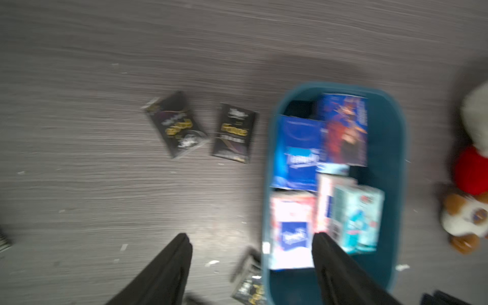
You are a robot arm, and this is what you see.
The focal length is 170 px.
(1) Would the left-right distance between the blue packet near x=297, y=153 and the black packet near x=170, y=112 start shrinking if the blue packet near x=297, y=153 rolled toward the left of the picture?
Solution: yes
(2) Suppose the robot wants the black packet near x=170, y=112 to leave its view as fast as possible. Should it rotate the camera left or right?
Solution: right
(3) If the gripper must move toward the blue packet near x=297, y=153, should it shift left or right in the camera image?
Solution: right
(4) Which way should the box near x=343, y=112 slide to get closer to the centre of the photo, right or left?
Solution: left
